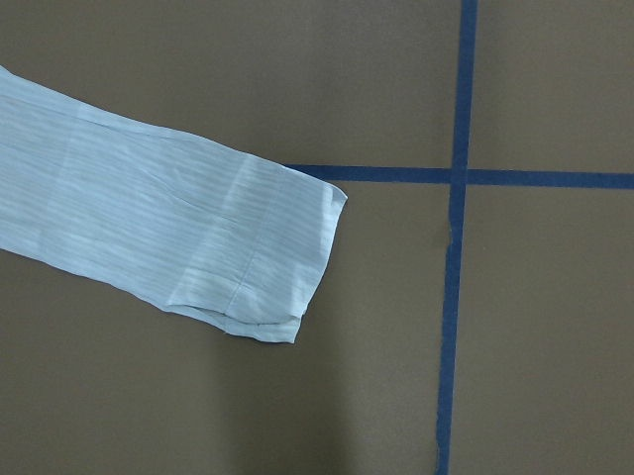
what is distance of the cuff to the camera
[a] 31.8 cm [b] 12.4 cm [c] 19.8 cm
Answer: [a] 31.8 cm
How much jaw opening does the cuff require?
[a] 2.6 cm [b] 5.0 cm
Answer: [b] 5.0 cm
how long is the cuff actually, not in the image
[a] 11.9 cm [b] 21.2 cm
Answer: [a] 11.9 cm
